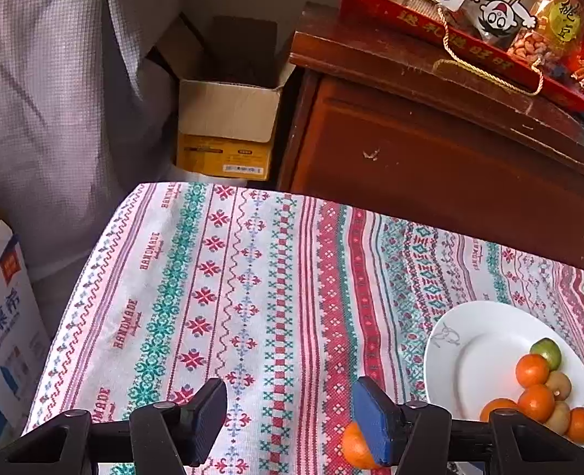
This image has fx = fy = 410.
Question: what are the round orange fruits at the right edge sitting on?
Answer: a white plate

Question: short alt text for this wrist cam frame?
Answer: Gripper over a patterned tablecloth with fruit

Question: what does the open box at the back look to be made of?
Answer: cardboard

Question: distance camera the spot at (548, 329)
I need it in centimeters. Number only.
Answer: 33.5

